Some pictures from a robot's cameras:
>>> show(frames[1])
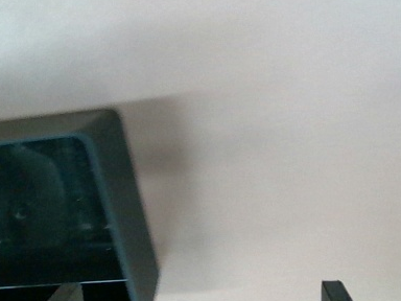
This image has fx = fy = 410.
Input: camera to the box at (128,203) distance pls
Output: About 405 mm.
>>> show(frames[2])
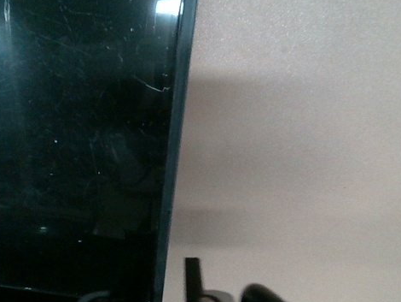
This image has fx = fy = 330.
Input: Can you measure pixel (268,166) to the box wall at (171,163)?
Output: About 114 mm.
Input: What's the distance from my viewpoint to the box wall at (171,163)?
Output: About 111 mm.
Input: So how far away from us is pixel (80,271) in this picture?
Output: About 218 mm.
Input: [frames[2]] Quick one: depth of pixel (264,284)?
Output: About 238 mm.
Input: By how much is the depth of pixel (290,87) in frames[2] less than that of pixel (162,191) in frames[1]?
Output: 267 mm.
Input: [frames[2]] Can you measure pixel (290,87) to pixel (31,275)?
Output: About 209 mm.
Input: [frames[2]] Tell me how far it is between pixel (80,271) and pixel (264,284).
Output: About 129 mm.
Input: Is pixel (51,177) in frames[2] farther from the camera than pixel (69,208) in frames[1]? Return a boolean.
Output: False
